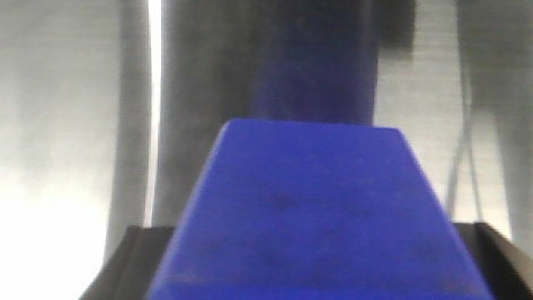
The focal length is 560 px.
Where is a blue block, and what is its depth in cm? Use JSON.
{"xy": [319, 279], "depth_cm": 6.8}
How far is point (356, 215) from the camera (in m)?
0.082
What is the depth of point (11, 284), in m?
0.186
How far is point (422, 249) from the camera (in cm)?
7.4
